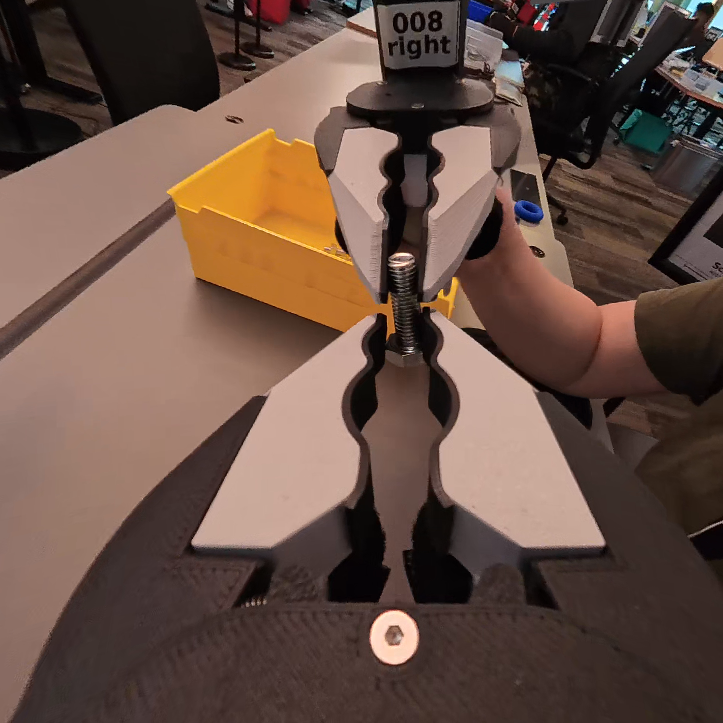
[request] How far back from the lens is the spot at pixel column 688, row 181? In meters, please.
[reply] 3.365 m.
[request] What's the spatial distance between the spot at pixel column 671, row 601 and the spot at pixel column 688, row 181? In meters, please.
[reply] 4.752 m.
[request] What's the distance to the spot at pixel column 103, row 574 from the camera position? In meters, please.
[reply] 0.067 m.
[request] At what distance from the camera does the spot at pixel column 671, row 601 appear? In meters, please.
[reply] 0.053 m.
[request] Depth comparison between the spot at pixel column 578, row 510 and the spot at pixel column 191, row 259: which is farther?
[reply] The spot at pixel column 191, row 259.
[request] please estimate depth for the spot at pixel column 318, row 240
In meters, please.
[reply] 0.571 m.
